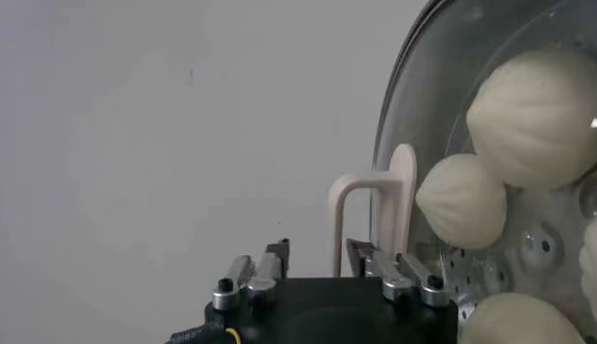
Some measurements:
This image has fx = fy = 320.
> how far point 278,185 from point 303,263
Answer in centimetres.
13.4cm
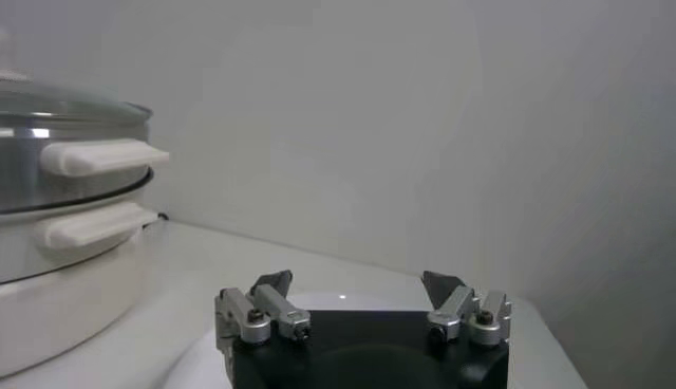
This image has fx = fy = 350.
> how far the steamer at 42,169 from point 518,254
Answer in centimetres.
58.1cm
